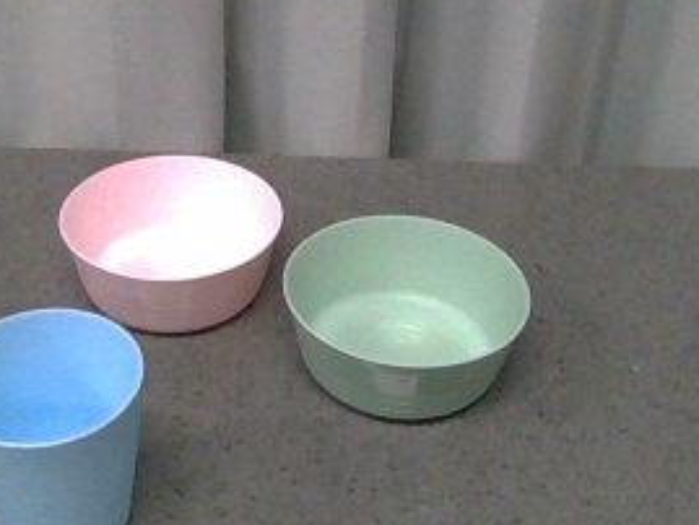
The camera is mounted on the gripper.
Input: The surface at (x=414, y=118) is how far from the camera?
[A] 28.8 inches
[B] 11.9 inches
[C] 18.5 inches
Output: A
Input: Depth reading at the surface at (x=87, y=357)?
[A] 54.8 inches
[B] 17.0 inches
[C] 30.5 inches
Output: B
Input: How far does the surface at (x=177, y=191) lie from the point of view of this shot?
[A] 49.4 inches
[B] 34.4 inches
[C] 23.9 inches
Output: C
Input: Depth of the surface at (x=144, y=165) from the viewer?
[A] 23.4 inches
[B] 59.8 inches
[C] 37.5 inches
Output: A
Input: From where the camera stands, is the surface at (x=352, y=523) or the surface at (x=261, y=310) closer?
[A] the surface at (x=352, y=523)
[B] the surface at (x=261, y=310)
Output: A
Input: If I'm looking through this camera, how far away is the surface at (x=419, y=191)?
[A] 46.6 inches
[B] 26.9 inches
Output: B
